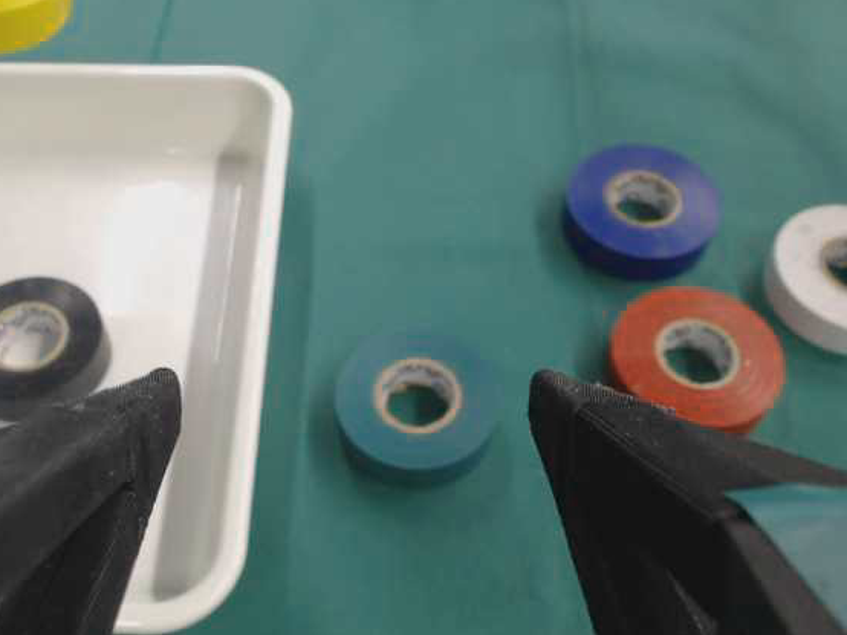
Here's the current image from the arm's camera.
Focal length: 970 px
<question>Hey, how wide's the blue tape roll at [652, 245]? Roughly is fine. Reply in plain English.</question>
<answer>The blue tape roll at [652, 245]: about 7 cm.</answer>
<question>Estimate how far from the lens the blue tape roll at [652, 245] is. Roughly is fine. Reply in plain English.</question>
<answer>The blue tape roll at [652, 245] sits about 47 cm away.</answer>
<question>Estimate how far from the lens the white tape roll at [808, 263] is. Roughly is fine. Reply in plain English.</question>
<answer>Its depth is about 46 cm.</answer>
